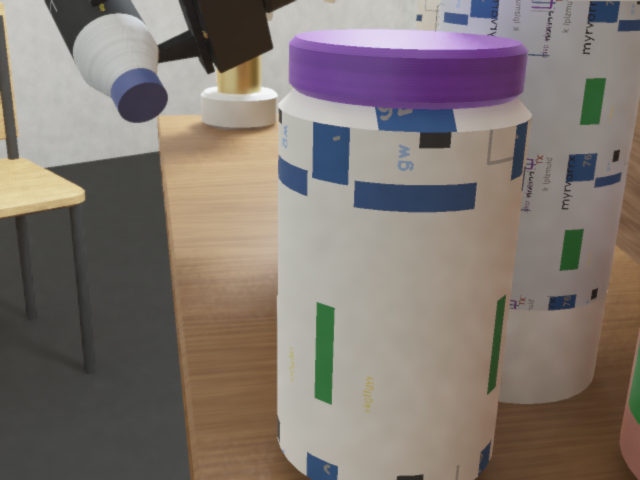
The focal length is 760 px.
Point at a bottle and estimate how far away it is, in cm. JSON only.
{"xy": [113, 54], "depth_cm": 43.3}
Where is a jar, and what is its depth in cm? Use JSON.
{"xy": [396, 249], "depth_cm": 20.2}
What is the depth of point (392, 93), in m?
0.19
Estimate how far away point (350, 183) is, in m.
0.20
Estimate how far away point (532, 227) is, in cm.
27.0
